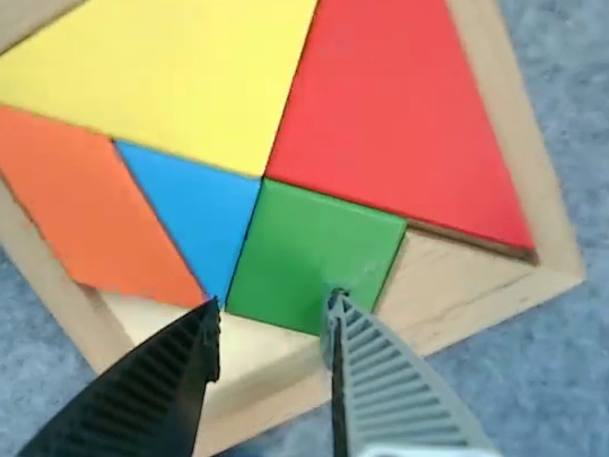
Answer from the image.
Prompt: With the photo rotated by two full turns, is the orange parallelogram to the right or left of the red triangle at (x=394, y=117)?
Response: Left.

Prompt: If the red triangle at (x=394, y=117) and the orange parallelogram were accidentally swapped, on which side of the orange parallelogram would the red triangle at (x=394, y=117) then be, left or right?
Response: Left.

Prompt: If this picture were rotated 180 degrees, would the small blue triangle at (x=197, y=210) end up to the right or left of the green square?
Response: Right.

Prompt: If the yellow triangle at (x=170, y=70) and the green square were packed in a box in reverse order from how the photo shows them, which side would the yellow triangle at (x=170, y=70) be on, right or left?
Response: Right.

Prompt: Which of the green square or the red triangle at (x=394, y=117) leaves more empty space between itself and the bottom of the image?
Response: The red triangle.

